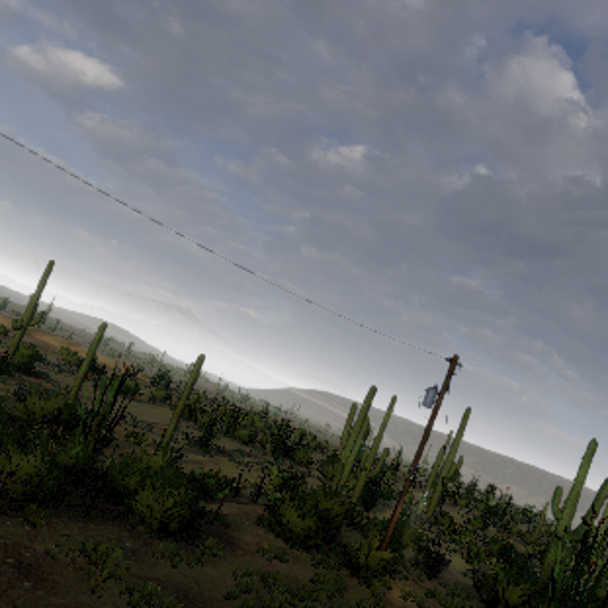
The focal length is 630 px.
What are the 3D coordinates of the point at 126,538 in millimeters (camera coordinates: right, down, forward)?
(-4134, 5760, 14981)

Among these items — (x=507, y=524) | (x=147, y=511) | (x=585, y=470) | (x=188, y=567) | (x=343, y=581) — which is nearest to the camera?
(x=188, y=567)

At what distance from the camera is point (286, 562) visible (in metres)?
17.5

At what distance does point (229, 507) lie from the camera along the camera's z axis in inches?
902

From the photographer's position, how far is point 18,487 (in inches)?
532

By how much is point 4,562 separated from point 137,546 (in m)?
3.88

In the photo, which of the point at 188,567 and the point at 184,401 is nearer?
the point at 188,567

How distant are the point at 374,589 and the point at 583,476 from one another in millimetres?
10571

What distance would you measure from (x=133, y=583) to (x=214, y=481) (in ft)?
39.6

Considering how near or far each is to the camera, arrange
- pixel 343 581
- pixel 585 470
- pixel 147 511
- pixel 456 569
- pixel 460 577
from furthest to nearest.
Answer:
pixel 456 569 → pixel 460 577 → pixel 585 470 → pixel 343 581 → pixel 147 511

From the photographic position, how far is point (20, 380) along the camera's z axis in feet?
152

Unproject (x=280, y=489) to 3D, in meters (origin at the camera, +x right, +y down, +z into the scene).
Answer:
(-1.12, 10.53, 33.63)

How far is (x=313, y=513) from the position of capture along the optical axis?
65.1 feet

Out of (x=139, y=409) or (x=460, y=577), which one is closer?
(x=460, y=577)

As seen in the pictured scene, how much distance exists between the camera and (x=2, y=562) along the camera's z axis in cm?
1124

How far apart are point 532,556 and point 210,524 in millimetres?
33392

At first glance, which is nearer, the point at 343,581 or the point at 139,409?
the point at 343,581

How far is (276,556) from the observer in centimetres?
1806

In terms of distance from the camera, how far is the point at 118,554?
12454 mm

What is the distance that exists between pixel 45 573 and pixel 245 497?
52.0 ft

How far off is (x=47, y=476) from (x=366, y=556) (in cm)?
1029

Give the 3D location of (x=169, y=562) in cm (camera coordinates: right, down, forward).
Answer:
(-305, 615, 1440)

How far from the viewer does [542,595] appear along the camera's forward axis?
22.2m
